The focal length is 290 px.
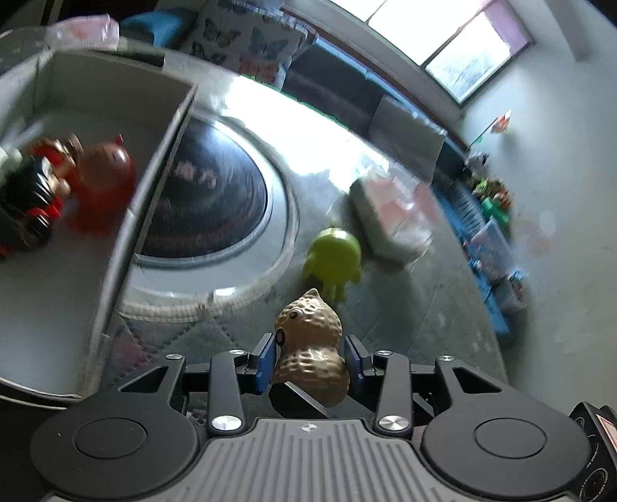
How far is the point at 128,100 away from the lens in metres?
0.212

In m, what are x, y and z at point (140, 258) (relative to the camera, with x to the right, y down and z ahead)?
(-0.128, -0.010, 0.188)

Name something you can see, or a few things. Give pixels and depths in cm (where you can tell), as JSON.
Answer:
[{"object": "red toy", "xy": [102, 185], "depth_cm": 14.6}, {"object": "tissue pack", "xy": [390, 216], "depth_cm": 34.4}, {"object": "grey container", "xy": [154, 155]}, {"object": "tan peanut-shaped toy", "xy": [311, 348], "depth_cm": 14.3}, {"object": "dark toy car", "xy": [31, 209]}, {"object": "round dark inset", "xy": [216, 201], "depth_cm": 26.4}]

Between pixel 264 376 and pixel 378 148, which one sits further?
pixel 378 148

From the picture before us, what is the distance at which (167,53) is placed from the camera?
372 millimetres

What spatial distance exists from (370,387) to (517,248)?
2.259m

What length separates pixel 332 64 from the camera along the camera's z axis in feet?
4.849

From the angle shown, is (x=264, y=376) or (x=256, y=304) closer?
(x=264, y=376)

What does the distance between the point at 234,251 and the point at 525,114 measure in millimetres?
2875

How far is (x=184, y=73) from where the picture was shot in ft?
1.181

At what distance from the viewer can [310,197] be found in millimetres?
356

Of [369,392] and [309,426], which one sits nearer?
[309,426]

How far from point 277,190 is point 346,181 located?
155mm

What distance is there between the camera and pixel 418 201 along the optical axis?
0.400 m

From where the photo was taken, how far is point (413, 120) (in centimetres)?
171.1

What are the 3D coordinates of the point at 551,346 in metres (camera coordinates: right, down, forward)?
(1.592, 0.501, 1.348)

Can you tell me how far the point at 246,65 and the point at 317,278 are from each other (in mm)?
1441

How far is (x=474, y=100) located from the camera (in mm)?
2306
